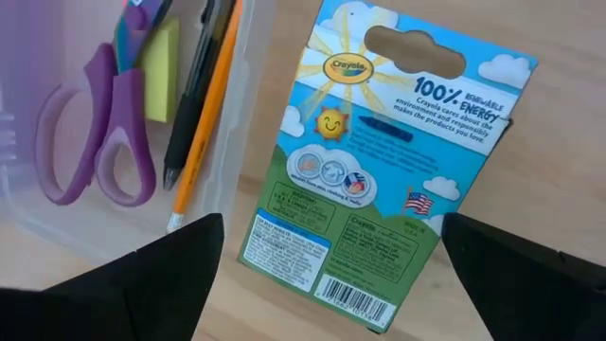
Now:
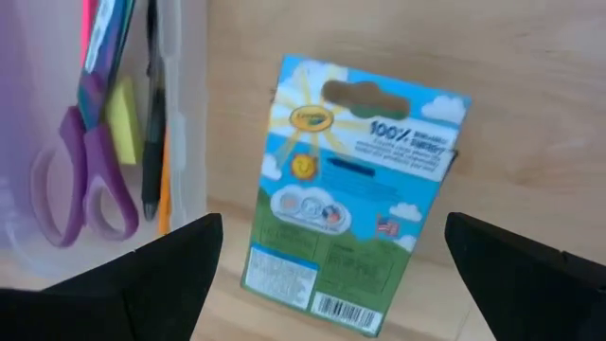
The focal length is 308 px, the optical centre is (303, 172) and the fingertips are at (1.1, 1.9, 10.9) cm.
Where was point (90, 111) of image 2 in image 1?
[126, 51]
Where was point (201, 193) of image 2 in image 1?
[240, 161]
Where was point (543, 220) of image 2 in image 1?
out of view
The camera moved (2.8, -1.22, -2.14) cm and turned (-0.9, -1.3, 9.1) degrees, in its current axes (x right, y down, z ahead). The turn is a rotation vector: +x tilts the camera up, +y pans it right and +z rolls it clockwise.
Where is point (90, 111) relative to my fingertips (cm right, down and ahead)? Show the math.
Match in image 1: (126, 51)
Lens distortion: small
Corrected for the turn = (126, 51) rotated by (0.9, 1.3, -9.1) degrees = (117, 76)
Parallax in y = 76 - 111 = -35 px
Pixels from centre = 76 - 172 = -96 px
Depth = (focal length * move down - pixels from centre * move ahead) / parallax = (308 * (-1.22) - (-96) * (-2.14)) / (-35) = (-375.76 - 205.44) / (-35) = -581.2 / (-35) = 16.6 cm
Right of the camera ~ -11.7 cm
Down from the camera ~ -3.4 cm
From the fingertips = (right, down, depth) - fingertips = (-11.7, -3.4, 16.6) - (1.1, 1.9, 10.9) = (-12.8, -5.3, 5.7) cm
Is that point where the fingertips would close? no
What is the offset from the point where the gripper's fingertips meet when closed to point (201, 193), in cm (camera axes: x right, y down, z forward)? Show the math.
Match in image 1: (240, 161)
Lens distortion: small
Corrected for the turn = (240, 161) rotated by (0.9, 1.3, -9.1) degrees = (246, 166)
Parallax in x = 246 - 201 = 45 px
Pixels from centre = 246 - 303 = -57 px
Depth = (focal length * move right - pixels from centre * move ahead) / parallax = (308 * 2.8 - (-57) * (-2.14)) / 45 = (862.4 - 121.98) / 45 = 740.42 / 45 = 16.5 cm
Right of the camera = (x - centre x) * depth / focal length = (201 - 303) * 16.5 / 308 = -5.5 cm
Down from the camera = (y - centre y) * depth / focal length = (193 - 172) * 16.5 / 308 = 1.1 cm
From the fingertips = (right, down, depth) - fingertips = (-5.5, 1.1, 16.5) - (1.1, 1.9, 10.9) = (-6.6, -0.8, 5.6) cm
Is that point where the fingertips would close? no
